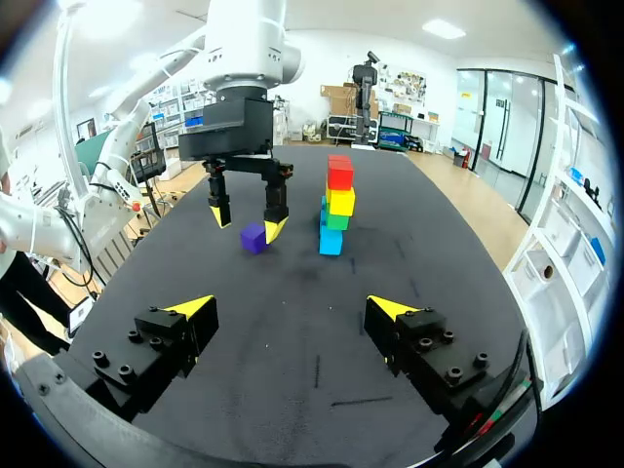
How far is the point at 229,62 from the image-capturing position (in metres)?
0.148

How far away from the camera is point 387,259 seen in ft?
0.922

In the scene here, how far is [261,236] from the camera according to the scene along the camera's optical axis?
29.0 centimetres

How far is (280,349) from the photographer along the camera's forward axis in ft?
0.597

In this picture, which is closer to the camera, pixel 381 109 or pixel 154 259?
pixel 154 259

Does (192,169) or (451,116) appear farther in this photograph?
(451,116)

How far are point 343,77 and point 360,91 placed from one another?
5.891ft

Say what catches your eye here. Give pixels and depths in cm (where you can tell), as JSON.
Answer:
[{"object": "white wall", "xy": [322, 55], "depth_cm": 310.7}, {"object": "lit ceiling panel", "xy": [443, 26]}]

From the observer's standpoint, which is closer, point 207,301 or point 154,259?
point 207,301

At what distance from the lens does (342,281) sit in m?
0.255

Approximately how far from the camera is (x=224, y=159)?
236 millimetres

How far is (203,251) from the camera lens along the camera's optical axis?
0.300 meters

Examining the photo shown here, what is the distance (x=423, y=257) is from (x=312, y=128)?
4083 millimetres

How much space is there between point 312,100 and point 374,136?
57.77 inches

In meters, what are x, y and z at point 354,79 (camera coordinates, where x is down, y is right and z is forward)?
(-1.878, 0.706, 2.055)

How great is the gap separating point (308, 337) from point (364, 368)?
6.7 centimetres

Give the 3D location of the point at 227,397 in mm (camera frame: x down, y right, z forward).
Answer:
(159, -66, 134)

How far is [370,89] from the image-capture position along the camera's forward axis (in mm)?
2056
